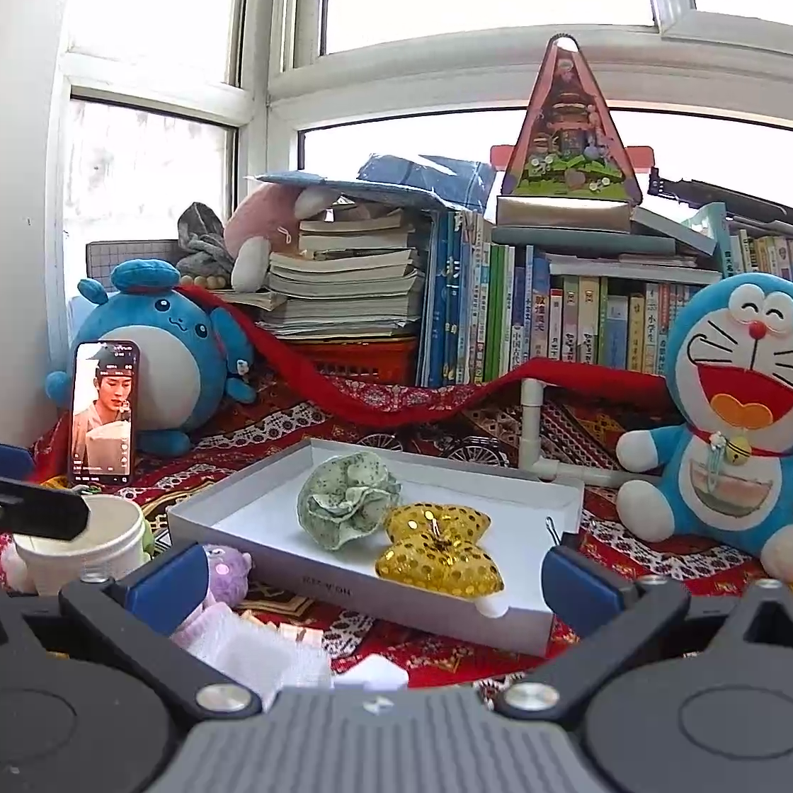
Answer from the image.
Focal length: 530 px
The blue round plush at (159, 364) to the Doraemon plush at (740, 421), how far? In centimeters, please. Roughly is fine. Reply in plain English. The straight-line distance between the blue round plush at (159, 364) and the Doraemon plush at (740, 421) is 60 cm.
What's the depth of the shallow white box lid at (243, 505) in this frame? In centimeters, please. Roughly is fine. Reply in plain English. In camera coordinates, the shallow white box lid at (243, 505) has a depth of 49 cm.
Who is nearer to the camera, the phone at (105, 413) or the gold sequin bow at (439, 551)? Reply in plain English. Of the phone at (105, 413) and the gold sequin bow at (439, 551), the camera is closer to the gold sequin bow.
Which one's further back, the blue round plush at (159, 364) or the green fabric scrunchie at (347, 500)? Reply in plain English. Between the blue round plush at (159, 364) and the green fabric scrunchie at (347, 500), the one lying at greater depth is the blue round plush.
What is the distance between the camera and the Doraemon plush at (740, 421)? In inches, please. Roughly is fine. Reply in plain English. The Doraemon plush at (740, 421) has a depth from the camera of 14 in.
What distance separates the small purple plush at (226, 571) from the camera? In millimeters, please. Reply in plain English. The estimated depth of the small purple plush at (226, 571) from the camera is 327 mm.
